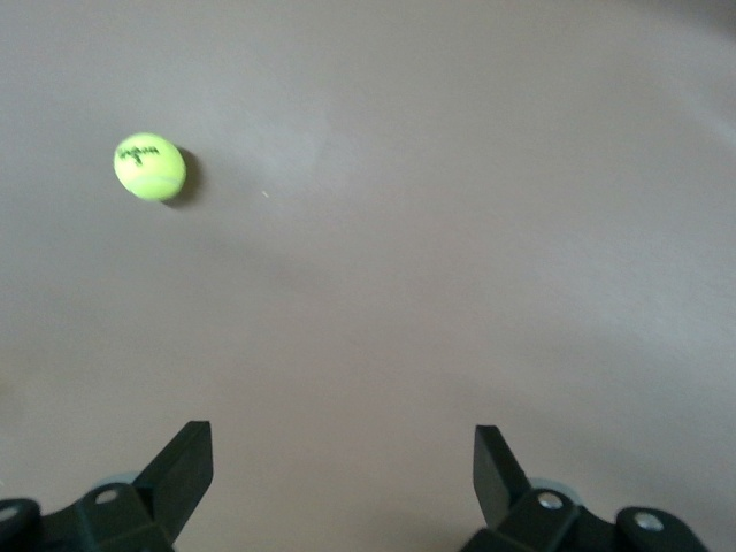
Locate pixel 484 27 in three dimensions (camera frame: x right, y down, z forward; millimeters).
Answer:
(114, -257, 448)

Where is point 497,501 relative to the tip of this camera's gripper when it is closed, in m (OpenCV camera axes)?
(0.045, -0.001, -0.042)

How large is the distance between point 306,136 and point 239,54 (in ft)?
0.388

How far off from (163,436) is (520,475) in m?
0.534

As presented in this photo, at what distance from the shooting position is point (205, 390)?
52.9cm

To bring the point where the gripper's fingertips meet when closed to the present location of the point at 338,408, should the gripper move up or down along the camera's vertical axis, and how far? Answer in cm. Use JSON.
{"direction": "down", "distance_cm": 8.3}

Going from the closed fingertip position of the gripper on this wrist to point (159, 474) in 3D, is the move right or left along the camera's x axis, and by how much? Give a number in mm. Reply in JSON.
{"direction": "left", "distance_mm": 47}

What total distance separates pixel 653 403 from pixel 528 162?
0.916ft

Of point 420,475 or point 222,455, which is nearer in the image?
point 420,475

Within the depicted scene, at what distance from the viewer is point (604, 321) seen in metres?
0.456

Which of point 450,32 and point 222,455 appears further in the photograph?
point 222,455

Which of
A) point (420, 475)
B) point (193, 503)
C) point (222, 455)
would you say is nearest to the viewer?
point (193, 503)

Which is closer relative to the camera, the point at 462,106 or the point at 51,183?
the point at 462,106

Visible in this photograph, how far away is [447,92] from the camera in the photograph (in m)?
0.459

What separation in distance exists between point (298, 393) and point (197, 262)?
19.2 cm

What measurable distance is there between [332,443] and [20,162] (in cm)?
50.9

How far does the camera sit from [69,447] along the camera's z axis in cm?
56.5

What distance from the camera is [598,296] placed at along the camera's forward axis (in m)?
0.454

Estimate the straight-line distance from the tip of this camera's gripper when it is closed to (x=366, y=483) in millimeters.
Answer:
384

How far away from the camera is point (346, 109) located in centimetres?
47.6

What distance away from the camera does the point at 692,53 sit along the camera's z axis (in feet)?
1.384

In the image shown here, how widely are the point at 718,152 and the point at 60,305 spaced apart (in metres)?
0.747

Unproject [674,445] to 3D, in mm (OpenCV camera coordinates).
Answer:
(313, 170, 456)

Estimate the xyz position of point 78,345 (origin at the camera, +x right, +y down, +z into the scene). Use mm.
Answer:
(-364, 80, 550)

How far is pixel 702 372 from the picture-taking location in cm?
44.6

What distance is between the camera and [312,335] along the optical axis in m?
0.503

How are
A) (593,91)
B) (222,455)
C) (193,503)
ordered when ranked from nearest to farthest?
(193,503)
(593,91)
(222,455)
